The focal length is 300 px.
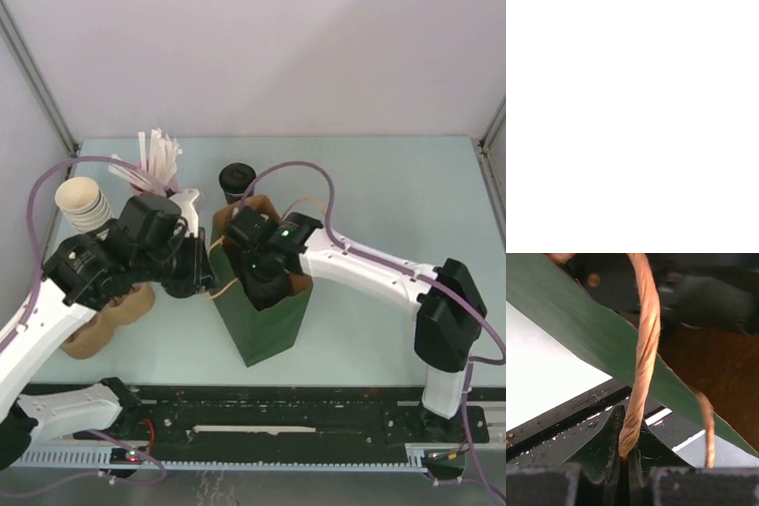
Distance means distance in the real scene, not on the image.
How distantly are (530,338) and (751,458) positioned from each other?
1.491ft

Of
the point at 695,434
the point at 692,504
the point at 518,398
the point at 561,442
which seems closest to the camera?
the point at 692,504

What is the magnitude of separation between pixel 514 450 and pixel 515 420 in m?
0.041

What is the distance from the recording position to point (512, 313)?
333 millimetres

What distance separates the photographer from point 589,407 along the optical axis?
1.330 feet

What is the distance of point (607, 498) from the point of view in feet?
0.156

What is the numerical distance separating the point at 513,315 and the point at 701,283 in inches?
11.78

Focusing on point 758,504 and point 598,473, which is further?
point 598,473

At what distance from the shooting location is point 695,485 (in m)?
0.033

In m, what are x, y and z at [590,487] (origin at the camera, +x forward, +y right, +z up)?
(0.042, -0.006, -0.015)

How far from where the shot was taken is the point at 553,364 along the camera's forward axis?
1.207 feet

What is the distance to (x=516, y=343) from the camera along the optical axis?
343 millimetres

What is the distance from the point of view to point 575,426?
40.0 centimetres

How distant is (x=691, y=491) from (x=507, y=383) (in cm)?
35.4

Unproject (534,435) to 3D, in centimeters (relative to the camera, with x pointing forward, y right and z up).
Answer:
(38.3, -12.7, -7.2)

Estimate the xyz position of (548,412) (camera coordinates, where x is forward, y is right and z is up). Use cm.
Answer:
(38.2, -10.8, -4.2)

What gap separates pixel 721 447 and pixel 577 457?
482 mm

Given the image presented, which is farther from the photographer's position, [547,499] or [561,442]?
[561,442]

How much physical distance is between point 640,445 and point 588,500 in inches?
1.96

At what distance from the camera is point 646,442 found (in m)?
0.095

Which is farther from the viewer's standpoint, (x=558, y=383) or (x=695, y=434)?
(x=695, y=434)

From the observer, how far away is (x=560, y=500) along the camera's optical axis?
3.2cm

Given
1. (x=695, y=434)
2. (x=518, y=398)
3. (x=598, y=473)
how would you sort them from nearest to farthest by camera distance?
(x=598, y=473)
(x=518, y=398)
(x=695, y=434)
